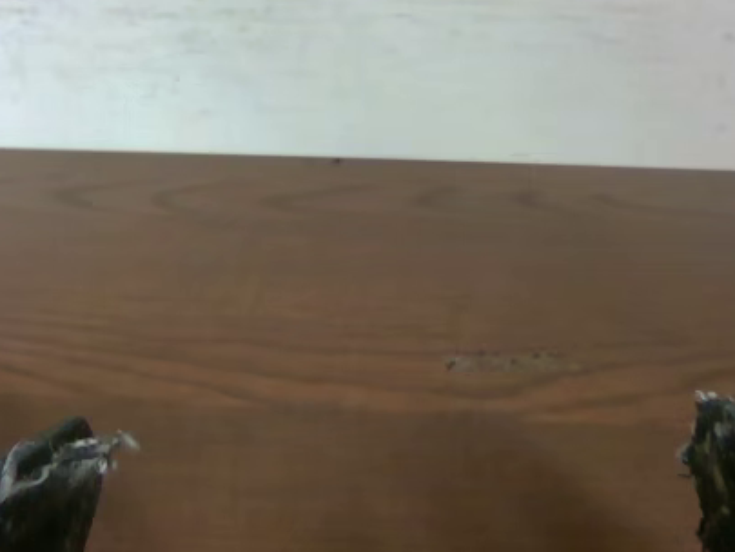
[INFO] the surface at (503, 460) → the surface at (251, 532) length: 12.6 cm
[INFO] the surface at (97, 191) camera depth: 54.5 cm
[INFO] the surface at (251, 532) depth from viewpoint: 26.5 cm
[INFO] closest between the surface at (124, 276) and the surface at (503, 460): the surface at (503, 460)
